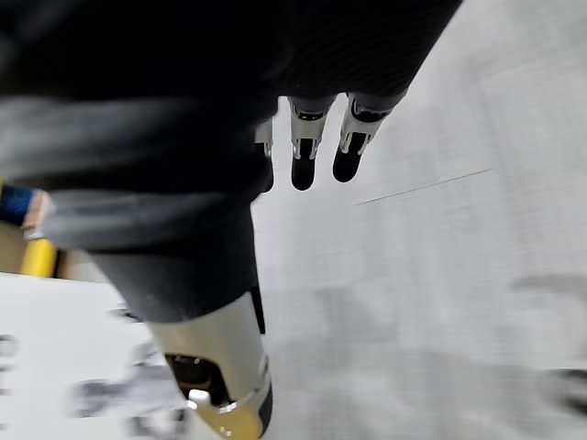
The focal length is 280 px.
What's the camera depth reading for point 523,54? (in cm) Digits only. 46.3
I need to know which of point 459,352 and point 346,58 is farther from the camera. point 459,352
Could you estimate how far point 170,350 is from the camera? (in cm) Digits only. 7.0
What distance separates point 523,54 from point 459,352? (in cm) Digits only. 51.0
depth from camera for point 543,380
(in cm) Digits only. 37.2
